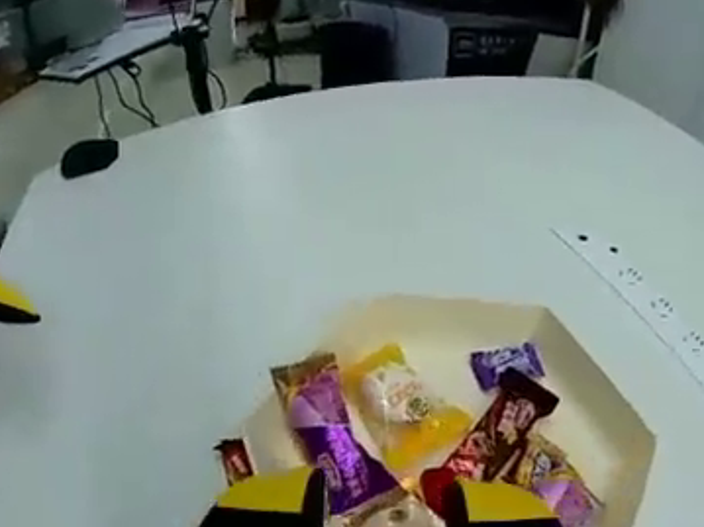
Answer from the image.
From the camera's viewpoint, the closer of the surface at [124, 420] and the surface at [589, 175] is the surface at [124, 420].
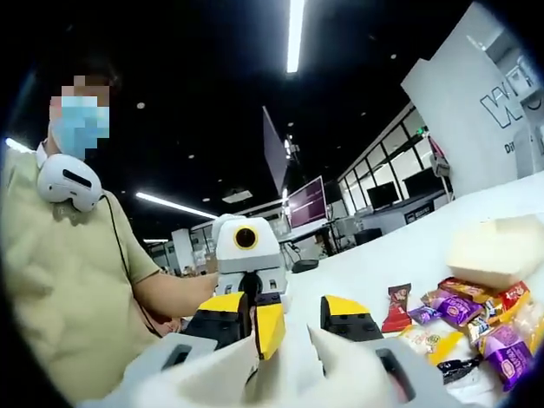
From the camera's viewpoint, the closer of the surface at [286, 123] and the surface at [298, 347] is the surface at [298, 347].
